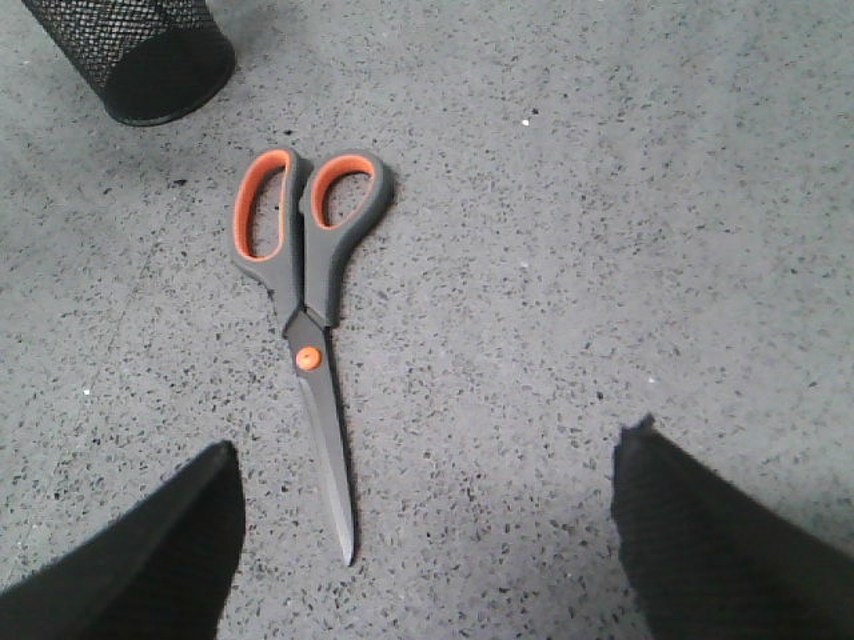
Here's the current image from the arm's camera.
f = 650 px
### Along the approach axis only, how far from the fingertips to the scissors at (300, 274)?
17.6 centimetres in the pointing direction.

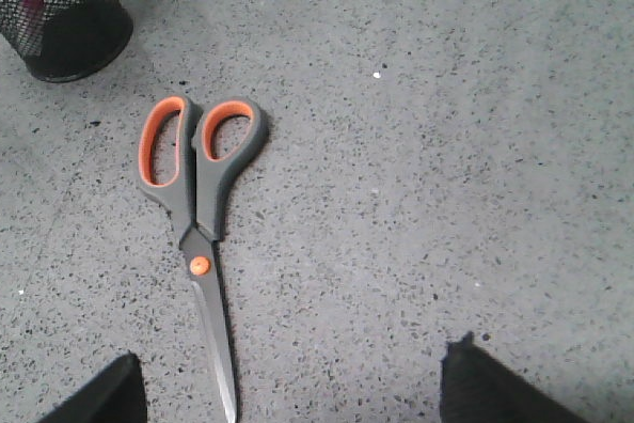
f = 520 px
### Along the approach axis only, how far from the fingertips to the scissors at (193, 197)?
17.8 centimetres in the pointing direction.

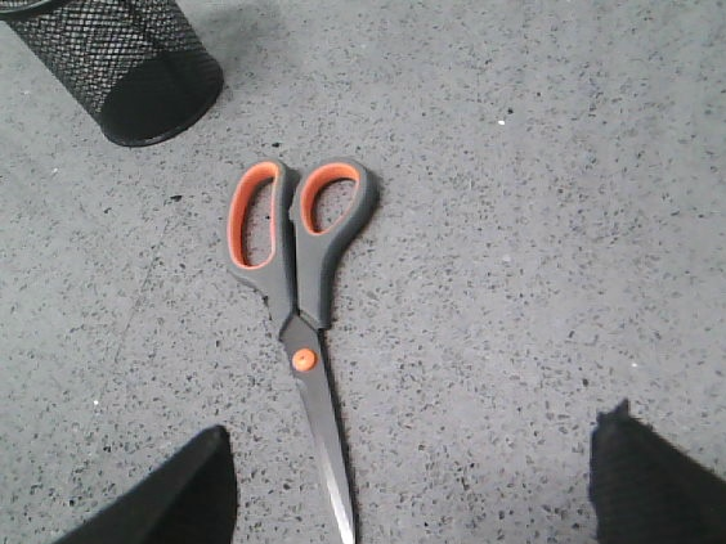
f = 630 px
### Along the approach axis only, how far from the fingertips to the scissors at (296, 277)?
17.8 centimetres in the pointing direction.

